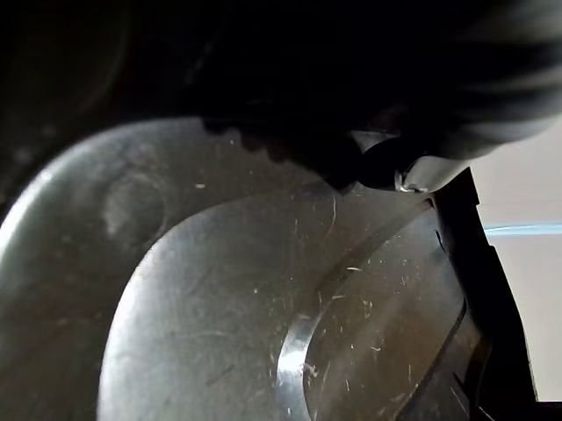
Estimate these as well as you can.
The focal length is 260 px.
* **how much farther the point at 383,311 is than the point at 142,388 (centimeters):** 5.0
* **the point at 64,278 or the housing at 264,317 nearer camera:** point at 64,278
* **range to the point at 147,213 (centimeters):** 6.7
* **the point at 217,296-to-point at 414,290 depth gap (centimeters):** 6.1
